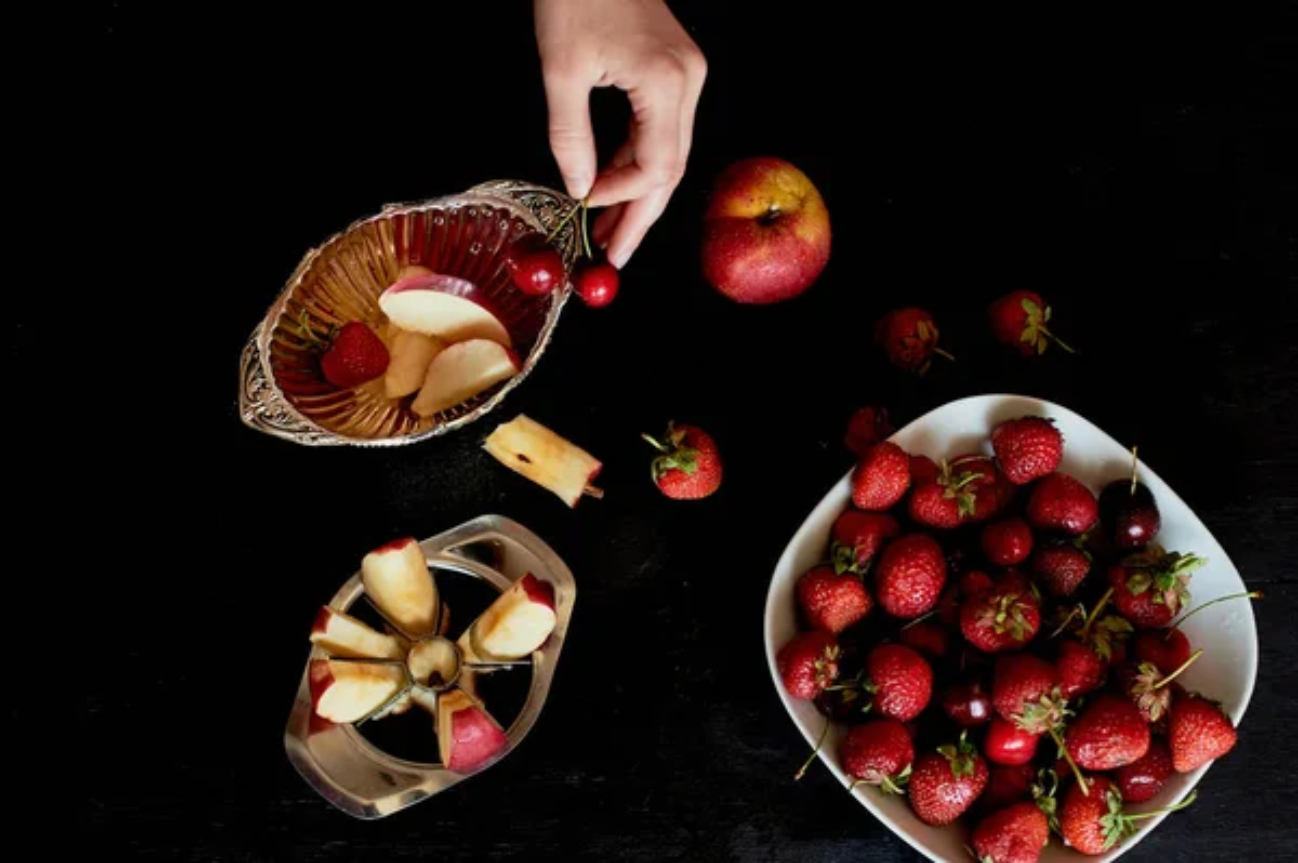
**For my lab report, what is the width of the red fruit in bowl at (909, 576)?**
roughly 32 mm

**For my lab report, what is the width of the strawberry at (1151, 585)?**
roughly 35 mm

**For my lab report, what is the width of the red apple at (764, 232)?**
roughly 72 mm

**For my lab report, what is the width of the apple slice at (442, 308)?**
roughly 29 mm

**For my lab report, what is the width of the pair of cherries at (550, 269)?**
roughly 55 mm

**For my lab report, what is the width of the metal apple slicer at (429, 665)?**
roughly 112 mm

